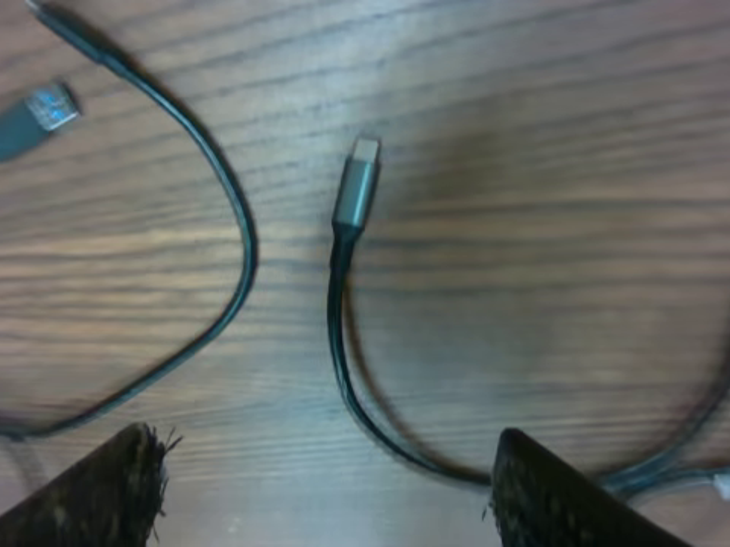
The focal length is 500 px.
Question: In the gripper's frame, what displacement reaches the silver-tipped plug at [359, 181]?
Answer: 7 mm right, 32 mm up, 84 mm forward.

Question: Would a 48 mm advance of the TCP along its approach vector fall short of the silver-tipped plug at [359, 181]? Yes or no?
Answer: Yes.

